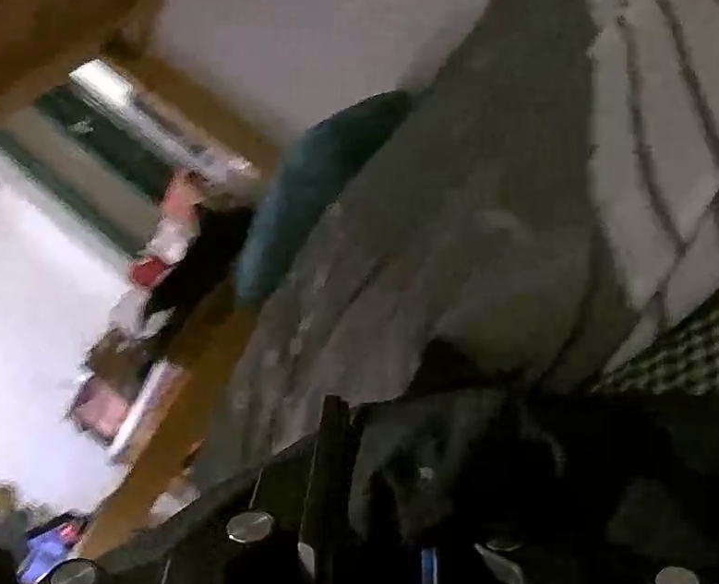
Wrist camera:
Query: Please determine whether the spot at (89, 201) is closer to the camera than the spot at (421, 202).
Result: nope
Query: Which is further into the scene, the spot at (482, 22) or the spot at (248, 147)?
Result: the spot at (248, 147)
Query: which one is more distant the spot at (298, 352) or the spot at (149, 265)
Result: the spot at (149, 265)
